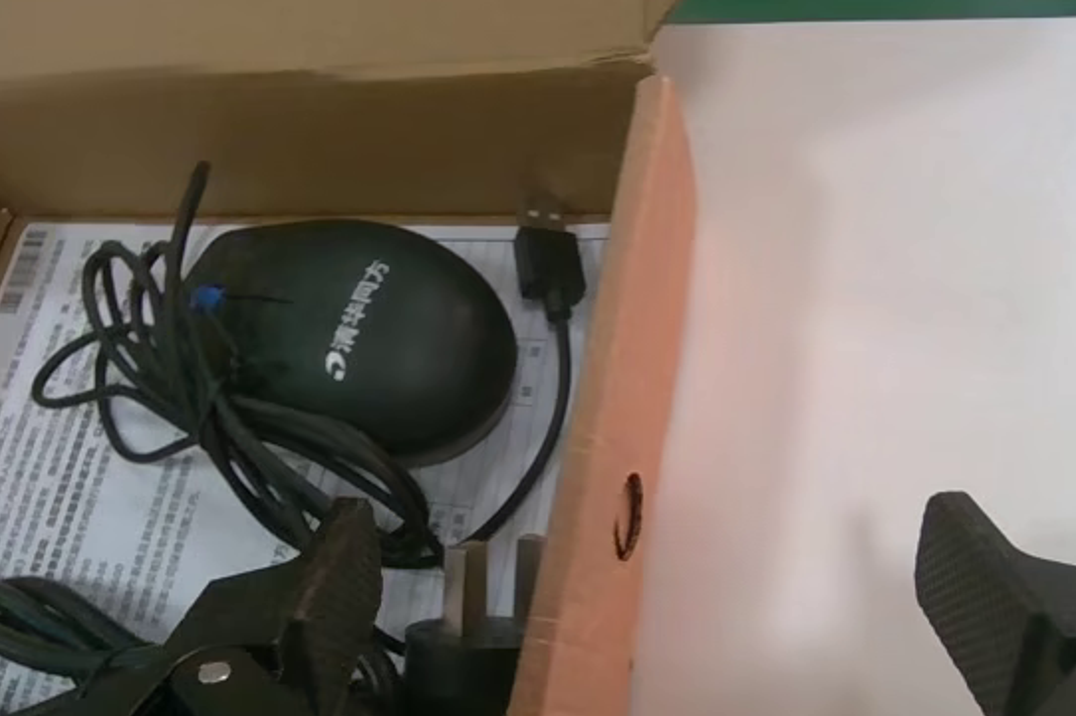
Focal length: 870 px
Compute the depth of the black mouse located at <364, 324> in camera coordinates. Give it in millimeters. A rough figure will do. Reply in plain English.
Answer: The black mouse located at <364, 324> sits about 196 mm away.
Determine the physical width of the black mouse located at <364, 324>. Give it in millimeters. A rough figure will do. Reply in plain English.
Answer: Somewhere near 49 mm.
